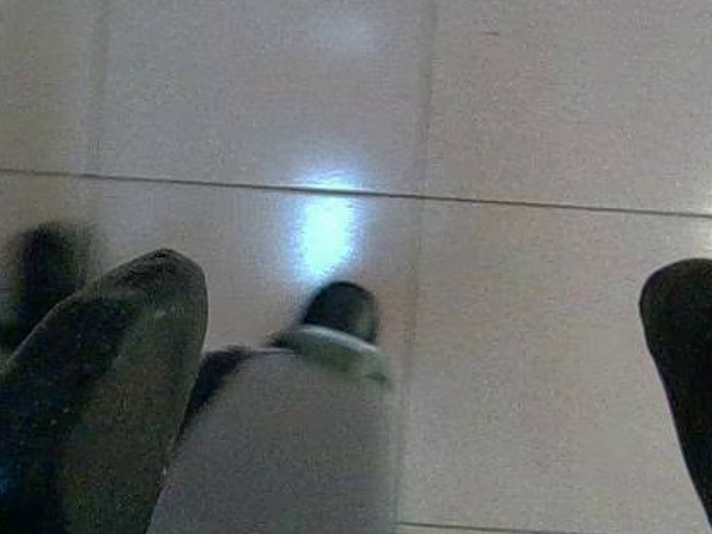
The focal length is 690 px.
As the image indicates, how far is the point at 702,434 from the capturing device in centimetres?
8.5

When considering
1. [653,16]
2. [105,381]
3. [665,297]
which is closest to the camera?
[105,381]

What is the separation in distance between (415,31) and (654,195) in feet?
0.849

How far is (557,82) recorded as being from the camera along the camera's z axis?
1.973 feet

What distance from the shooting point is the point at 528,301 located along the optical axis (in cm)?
60.6

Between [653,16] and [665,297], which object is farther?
[653,16]

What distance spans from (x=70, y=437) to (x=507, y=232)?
1.864 ft

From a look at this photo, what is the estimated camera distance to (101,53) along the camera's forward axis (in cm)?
60.4

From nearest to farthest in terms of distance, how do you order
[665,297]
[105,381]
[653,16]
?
[105,381]
[665,297]
[653,16]

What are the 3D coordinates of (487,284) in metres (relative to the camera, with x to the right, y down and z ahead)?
(0.116, 0.014, 0.605)

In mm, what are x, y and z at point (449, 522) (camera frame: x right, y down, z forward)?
(84, 229, 622)

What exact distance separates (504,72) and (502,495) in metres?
0.378

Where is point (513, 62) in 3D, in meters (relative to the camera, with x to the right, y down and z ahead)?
(0.139, -0.182, 0.600)

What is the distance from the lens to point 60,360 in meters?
0.068

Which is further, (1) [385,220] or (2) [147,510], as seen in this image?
(1) [385,220]

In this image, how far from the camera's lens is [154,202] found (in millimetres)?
607

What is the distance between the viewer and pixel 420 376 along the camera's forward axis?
612 millimetres

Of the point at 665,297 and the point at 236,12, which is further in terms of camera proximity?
the point at 236,12

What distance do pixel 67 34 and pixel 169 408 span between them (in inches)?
24.05

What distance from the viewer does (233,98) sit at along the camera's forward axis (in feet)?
1.988

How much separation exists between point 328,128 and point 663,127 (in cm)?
29.9

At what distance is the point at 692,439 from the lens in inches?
3.51

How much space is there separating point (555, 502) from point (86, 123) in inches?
21.23
